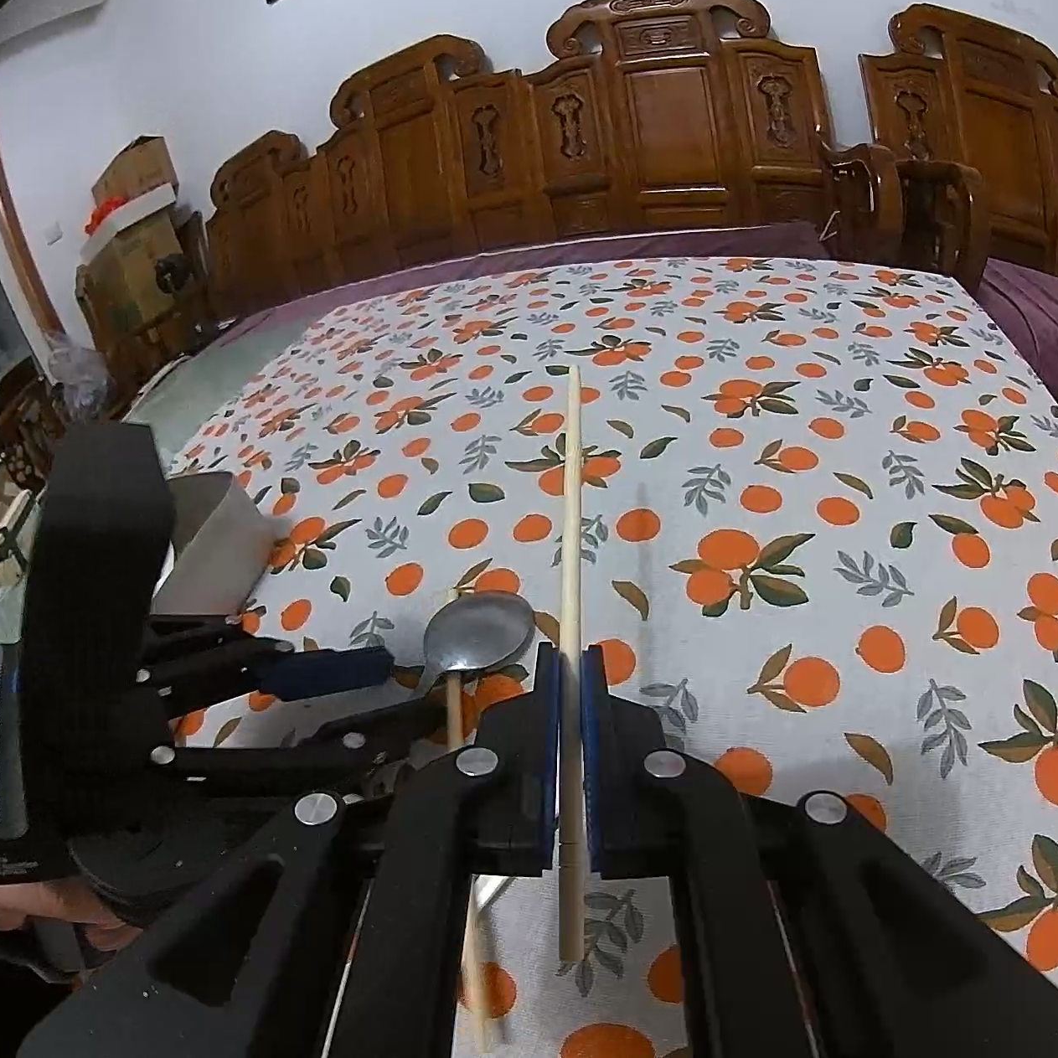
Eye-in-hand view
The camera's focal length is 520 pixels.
How wide is the metal spoon at column 477, row 632 from the gripper's point of view, in metres?
0.051 meters
